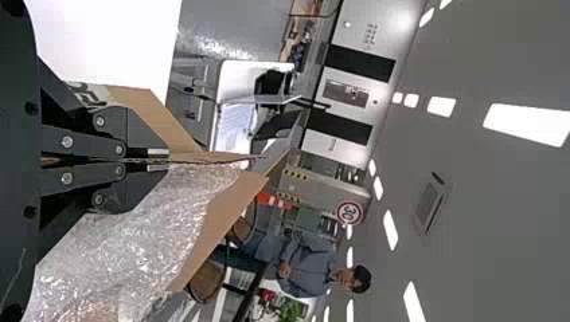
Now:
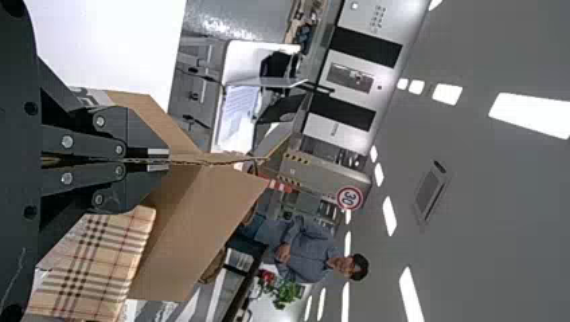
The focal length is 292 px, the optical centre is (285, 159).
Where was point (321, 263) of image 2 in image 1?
[323, 276]
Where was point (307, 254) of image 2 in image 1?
[308, 268]
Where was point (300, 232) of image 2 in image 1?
[300, 246]
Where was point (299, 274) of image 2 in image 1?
[301, 288]
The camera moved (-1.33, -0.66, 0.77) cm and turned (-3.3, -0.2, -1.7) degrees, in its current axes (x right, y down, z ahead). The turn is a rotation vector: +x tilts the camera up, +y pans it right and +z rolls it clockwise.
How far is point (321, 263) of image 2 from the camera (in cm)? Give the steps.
Match in image 1: (323, 276)
Lens distortion: small
With the camera's turn undone = (323, 276) rotated by (3.3, 0.2, 1.7) degrees = (320, 258)
Parallax in y = 258 − 263 = -5 px, too small to triangulate
Estimated depth ≈ 250.0 cm
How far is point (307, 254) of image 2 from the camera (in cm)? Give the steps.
Match in image 1: (308, 268)
Lens distortion: small
With the camera's turn undone = (308, 268) rotated by (3.3, 0.2, 1.7) degrees = (306, 250)
Parallax in y = 250 − 254 = -4 px, too small to triangulate
Estimated depth ≈ 247.5 cm
